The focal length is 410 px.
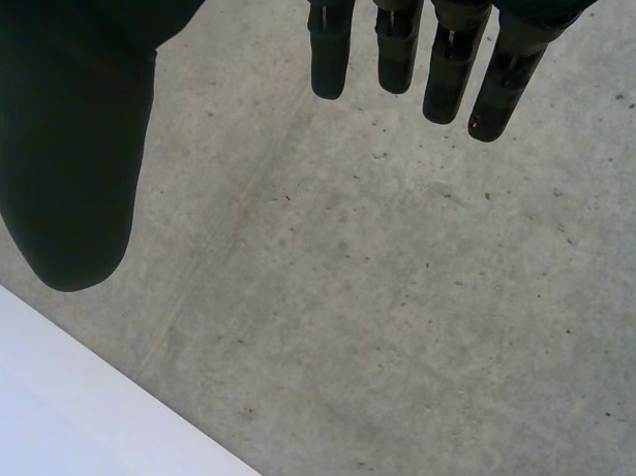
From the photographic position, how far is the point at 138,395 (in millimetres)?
699

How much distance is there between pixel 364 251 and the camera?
27.32 inches

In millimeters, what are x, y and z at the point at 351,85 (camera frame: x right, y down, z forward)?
(59, -271, 717)

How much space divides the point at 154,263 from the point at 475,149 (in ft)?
1.967

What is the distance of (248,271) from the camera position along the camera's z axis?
719mm

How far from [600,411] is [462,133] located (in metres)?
0.487

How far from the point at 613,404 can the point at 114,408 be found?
779 millimetres

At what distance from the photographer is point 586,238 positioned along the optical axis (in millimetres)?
647

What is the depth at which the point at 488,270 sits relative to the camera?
0.665 metres

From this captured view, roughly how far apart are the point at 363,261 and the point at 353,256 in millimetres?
20

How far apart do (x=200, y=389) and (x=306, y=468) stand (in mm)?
224

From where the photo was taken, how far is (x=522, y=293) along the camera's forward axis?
65.5 centimetres

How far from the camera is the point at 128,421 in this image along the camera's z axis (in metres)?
0.637

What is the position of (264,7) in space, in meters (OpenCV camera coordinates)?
(-0.101, -0.432, 0.750)

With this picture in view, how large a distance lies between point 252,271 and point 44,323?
1.320ft

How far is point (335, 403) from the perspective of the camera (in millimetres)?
682

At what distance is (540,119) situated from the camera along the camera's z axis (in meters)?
0.669

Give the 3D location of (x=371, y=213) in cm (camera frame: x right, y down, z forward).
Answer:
(9.2, -4.3, 69.7)
